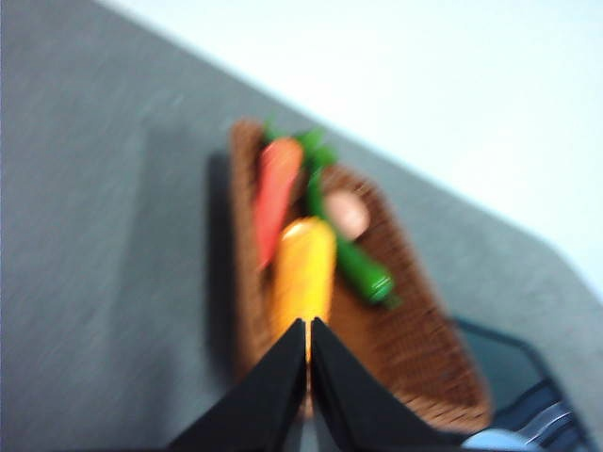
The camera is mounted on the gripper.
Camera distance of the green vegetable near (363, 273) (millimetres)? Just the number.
393
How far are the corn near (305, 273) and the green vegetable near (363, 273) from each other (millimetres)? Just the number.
102
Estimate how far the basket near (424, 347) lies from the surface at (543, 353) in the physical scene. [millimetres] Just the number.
331
